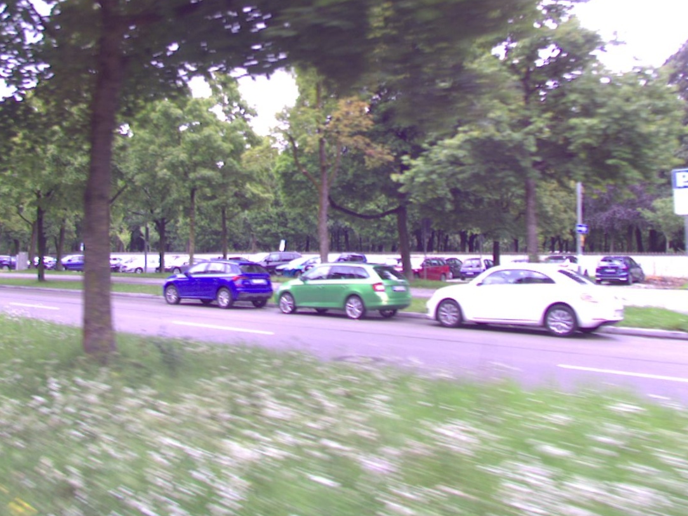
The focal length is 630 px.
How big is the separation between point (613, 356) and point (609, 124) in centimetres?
689

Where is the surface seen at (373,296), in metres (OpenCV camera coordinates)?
(0.72, 0.93, 16.11)

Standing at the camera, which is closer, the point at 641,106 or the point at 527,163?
the point at 641,106

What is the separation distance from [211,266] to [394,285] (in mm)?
6943

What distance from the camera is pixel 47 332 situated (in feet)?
34.8

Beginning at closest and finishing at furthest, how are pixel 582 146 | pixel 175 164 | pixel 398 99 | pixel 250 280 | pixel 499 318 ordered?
pixel 398 99 < pixel 499 318 < pixel 582 146 < pixel 250 280 < pixel 175 164

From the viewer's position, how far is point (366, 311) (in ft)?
53.3

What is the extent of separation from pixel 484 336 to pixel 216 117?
16.6 m

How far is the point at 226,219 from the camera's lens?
119ft

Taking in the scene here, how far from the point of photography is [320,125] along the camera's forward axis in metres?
20.9

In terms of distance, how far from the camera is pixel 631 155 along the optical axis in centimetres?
1571

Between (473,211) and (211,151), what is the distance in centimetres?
1127

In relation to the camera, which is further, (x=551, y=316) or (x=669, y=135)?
(x=669, y=135)

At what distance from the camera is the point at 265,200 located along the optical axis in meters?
34.3

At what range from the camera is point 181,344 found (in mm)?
11373

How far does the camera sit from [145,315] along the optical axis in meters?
17.9

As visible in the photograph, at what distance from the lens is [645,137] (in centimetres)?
1541

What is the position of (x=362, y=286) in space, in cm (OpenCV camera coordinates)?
(45, 71, 1629)

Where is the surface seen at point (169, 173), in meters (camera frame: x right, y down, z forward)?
(-6.85, -3.21, 24.31)

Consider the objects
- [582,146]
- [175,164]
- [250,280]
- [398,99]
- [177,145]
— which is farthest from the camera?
[177,145]

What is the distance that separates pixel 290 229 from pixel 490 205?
36.4 meters

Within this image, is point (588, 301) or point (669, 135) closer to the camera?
point (588, 301)

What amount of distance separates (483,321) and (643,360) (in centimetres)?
426
